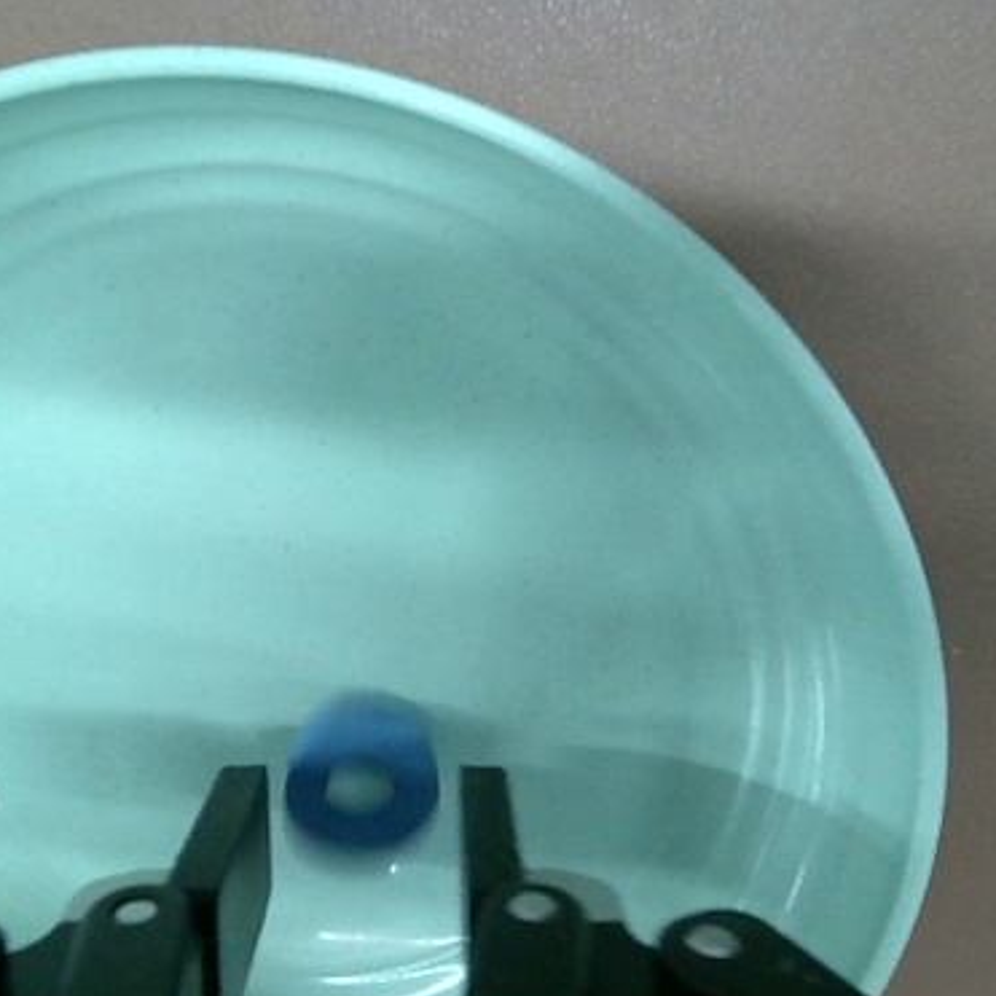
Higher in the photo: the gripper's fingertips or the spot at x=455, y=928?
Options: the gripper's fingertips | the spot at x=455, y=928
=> the gripper's fingertips
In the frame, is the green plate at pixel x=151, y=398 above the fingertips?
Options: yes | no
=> yes
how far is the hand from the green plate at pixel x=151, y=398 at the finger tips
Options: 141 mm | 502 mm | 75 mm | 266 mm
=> 75 mm
